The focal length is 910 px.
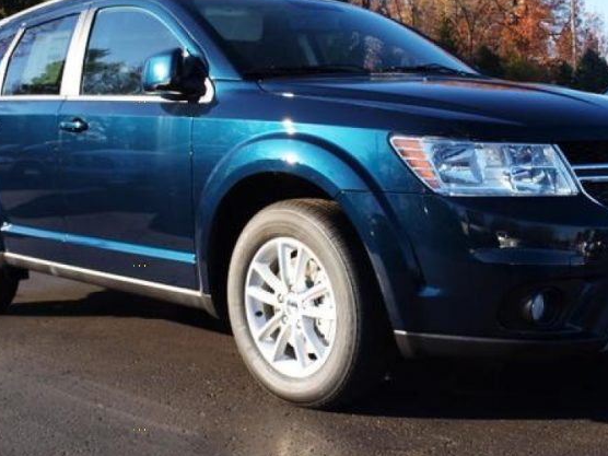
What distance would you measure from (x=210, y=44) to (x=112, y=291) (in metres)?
2.89

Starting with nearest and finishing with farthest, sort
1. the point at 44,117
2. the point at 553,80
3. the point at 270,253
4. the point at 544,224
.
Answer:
1. the point at 544,224
2. the point at 270,253
3. the point at 44,117
4. the point at 553,80

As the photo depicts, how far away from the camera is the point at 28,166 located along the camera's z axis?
5.22 metres

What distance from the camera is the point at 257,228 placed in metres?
3.87

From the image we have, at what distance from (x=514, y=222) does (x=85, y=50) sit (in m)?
2.83

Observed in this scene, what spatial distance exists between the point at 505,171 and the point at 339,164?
2.12 feet

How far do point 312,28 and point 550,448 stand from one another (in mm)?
2449

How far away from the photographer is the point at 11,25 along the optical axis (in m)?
6.00

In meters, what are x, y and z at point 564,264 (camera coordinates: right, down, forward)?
(0.94, 0.13, 3.24)

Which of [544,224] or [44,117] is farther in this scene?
[44,117]

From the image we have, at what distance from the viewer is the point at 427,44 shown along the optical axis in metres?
5.20

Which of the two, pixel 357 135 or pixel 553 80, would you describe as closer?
pixel 357 135

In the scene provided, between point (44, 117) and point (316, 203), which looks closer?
point (316, 203)

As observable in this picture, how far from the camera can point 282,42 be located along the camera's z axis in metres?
4.47

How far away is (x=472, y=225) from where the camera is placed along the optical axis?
324 centimetres

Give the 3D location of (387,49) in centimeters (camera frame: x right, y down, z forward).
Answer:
(44, -94, 478)

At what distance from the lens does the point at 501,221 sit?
3.24m

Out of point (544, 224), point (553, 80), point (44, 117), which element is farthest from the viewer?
point (553, 80)

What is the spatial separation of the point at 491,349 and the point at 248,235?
1.17 meters

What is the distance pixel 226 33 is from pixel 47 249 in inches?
66.6

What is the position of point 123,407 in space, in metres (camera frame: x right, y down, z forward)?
(-0.77, 0.77, 3.96)

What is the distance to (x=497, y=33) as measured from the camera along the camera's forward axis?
4659 centimetres

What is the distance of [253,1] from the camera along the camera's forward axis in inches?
187
